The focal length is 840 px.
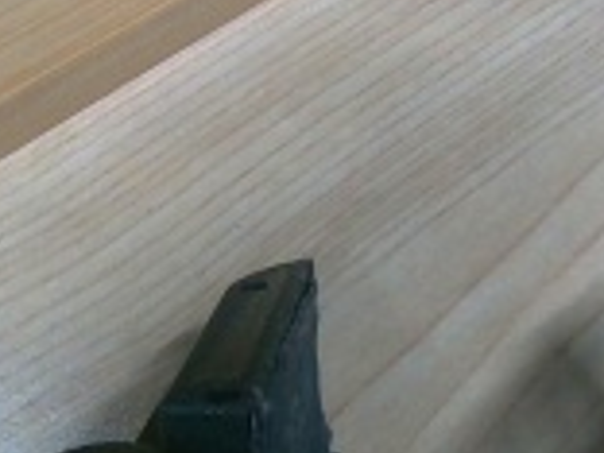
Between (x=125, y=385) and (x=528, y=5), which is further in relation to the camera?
(x=528, y=5)

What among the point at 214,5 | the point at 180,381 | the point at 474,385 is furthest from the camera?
the point at 214,5

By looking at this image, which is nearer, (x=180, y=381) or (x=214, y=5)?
(x=180, y=381)

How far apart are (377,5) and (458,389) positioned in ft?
0.21

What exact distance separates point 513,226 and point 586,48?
0.112 feet

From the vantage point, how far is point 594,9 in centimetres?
13.5

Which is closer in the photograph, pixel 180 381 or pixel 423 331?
pixel 180 381

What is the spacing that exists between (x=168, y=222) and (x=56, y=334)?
0.02 metres

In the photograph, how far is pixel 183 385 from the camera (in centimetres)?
7.3

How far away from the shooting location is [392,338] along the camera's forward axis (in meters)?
0.11

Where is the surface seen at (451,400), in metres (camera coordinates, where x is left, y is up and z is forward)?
(-0.020, -0.023, 0.108)

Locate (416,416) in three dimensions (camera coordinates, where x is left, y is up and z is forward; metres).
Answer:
(-0.015, -0.025, 0.108)

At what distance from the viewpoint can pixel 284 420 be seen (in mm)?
76

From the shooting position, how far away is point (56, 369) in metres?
0.12

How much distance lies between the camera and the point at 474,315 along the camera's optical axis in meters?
0.11

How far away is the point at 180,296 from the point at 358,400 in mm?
29

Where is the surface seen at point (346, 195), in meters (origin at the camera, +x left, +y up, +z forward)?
(-0.007, 0.004, 0.124)

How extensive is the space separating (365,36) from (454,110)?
1.9 centimetres

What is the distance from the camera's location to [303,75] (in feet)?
0.44

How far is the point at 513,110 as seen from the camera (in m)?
0.13

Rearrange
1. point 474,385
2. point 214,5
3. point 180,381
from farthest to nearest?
point 214,5 > point 474,385 > point 180,381

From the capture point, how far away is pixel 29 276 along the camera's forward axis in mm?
123
